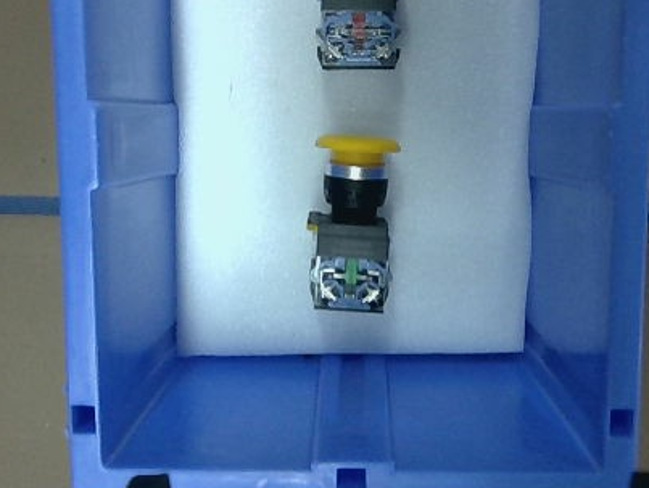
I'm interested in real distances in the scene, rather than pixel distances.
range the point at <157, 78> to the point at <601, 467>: 9.5 in
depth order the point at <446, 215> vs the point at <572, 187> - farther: the point at <446, 215>
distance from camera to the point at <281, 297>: 14.7 in
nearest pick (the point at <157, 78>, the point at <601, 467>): the point at <601, 467>
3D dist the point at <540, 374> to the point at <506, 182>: 3.6 in
